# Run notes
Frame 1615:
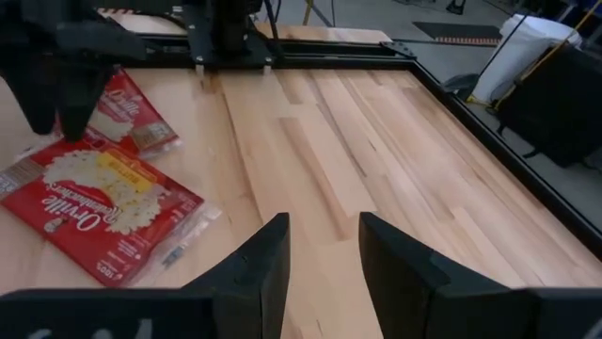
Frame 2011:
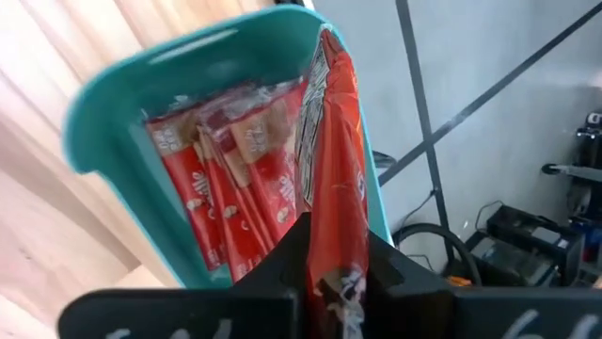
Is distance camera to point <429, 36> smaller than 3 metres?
yes
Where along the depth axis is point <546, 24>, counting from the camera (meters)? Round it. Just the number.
2.03
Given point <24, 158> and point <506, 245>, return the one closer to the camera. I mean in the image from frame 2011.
point <24, 158>
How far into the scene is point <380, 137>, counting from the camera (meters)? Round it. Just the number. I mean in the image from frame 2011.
1.49
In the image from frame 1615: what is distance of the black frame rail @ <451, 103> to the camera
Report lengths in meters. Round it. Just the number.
0.53
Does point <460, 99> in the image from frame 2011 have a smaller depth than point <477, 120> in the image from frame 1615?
no
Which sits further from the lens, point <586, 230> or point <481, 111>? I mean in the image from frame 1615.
point <481, 111>
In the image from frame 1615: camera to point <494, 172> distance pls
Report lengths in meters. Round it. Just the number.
0.44
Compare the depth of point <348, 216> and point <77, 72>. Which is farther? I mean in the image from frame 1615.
point <348, 216>
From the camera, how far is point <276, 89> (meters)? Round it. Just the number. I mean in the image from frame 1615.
0.48
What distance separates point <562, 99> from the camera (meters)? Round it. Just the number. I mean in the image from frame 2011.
2.42
